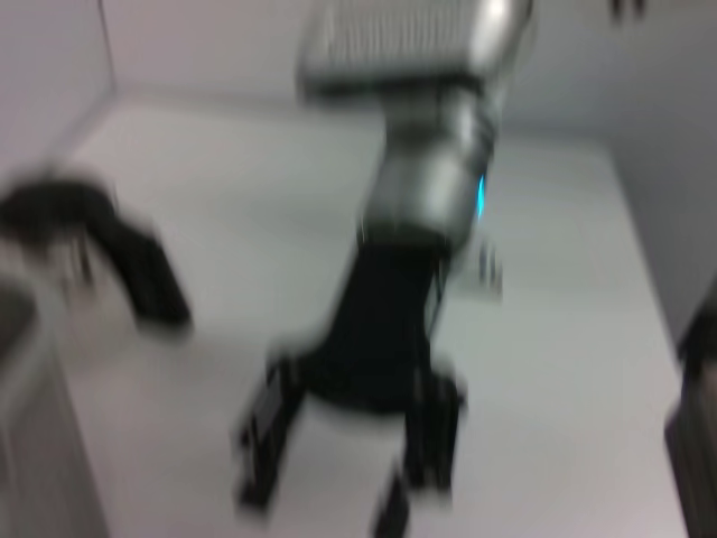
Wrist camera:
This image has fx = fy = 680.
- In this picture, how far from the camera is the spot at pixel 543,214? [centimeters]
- 71.8 centimeters
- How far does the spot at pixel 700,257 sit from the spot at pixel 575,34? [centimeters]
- 34.2 centimeters
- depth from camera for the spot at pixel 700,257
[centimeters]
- 87.4 centimeters
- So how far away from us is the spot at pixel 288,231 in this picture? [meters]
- 0.673 meters
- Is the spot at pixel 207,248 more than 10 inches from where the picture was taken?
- Yes
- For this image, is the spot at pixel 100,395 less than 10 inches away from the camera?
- No
